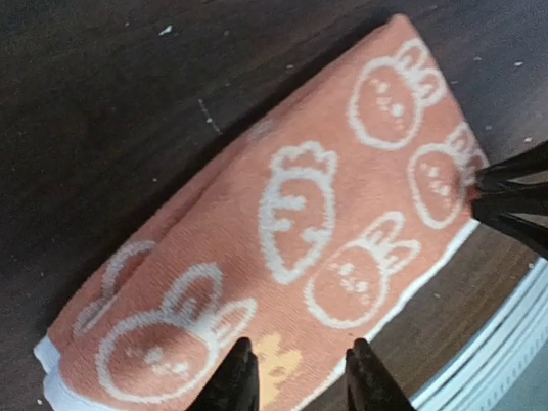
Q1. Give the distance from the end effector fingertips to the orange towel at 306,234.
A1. 0.060 m

